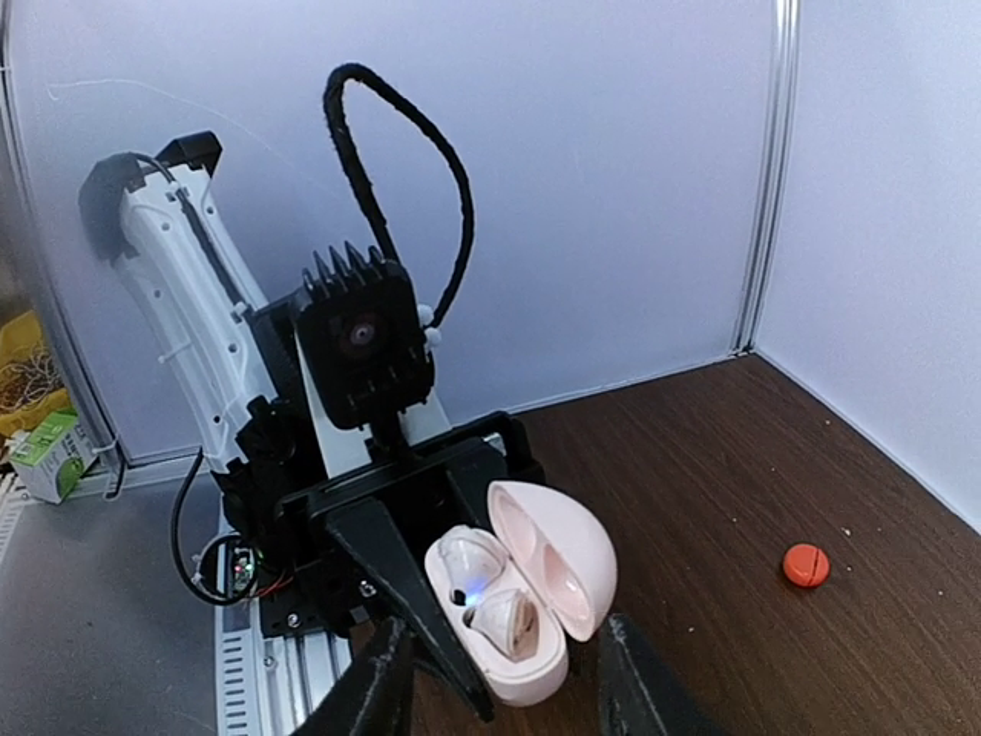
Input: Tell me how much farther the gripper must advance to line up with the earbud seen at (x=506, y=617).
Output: Depth-wise, along the approach, the earbud seen at (x=506, y=617) lies in front of the fingers by 0.010 metres.
